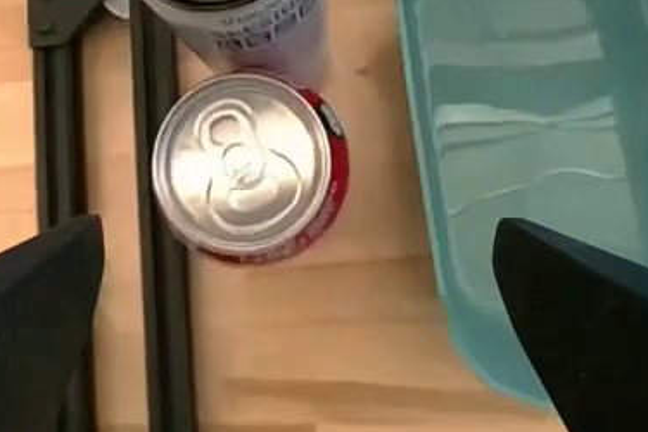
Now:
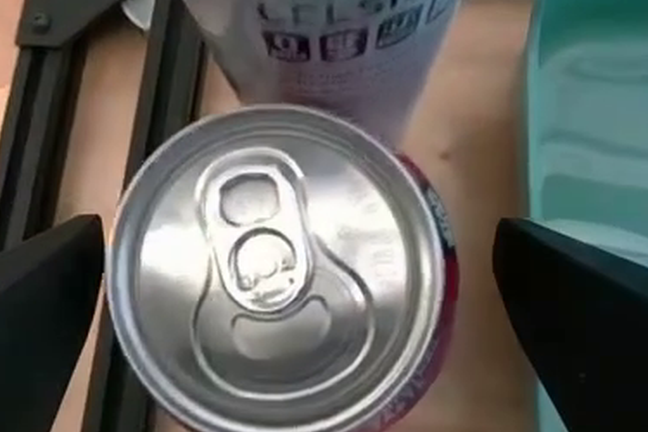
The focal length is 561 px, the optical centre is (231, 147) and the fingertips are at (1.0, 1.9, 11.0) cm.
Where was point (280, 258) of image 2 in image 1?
[247, 157]
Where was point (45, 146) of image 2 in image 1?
[69, 118]
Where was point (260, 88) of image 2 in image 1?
[220, 63]
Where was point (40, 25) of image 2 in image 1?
[45, 29]
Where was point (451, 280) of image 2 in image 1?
[340, 152]
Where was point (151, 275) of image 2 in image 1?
[179, 180]
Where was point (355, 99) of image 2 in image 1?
[275, 60]
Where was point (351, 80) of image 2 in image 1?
[270, 51]
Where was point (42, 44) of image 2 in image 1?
[50, 43]
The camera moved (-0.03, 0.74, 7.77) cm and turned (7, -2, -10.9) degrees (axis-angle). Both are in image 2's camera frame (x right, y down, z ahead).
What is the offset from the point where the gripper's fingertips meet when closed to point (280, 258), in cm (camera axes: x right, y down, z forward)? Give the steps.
Match in image 1: (247, 157)
Lens distortion: small
Corrected for the turn = (247, 157) rotated by (-7, 2, 10.9) degrees = (258, 230)
Parallax in y = 230 - 258 = -28 px
Pixels from centre = 230 - 147 = 83 px
Depth = (focal length * move down - pixels from centre * move ahead) / parallax = (561 * 0.74 - 83 * 7.77) / (-28) = (415.14 - 644.91) / (-28) = -229.77 / (-28) = 8.2 cm
Right of the camera = (x - centre x) * depth / focal length = (280 - 231) * 8.2 / 561 = 0.7 cm
Down from the camera = (y - centre y) * depth / focal length = (258 - 147) * 8.2 / 561 = 1.6 cm
Offset = (right, down, depth) - fingertips = (0.7, 1.6, 8.2) - (1.0, 1.9, 11.0) = (-0.3, -0.3, -2.8) cm
Between the fingers? maybe
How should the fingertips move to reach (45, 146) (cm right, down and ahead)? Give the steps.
Match in image 1: (69, 118)
Lens distortion: small
Corrected for the turn = (69, 118) rotated by (-7, 2, 10.9) degrees = (92, 158)
Parallax in x = 92 - 45 = 47 px
Pixels from centre = 92 - 231 = -139 px
Depth = (focal length * move right - pixels from centre * move ahead) / parallax = (561 * (-0.03) - (-139) * 7.77) / 47 = (-16.83 - (-1080.03)) / 47 = 1063.2 / 47 = 22.6 cm
Right of the camera = (x - centre x) * depth / focal length = (45 - 231) * 22.6 / 561 = -7.5 cm
Down from the camera = (y - centre y) * depth / focal length = (146 - 147) * 22.6 / 561 = 0.0 cm
Offset = (right, down, depth) - fingertips = (-7.5, 0.0, 22.6) - (1.0, 1.9, 11.0) = (-8.5, -1.9, 11.6) cm
Between the fingers? no
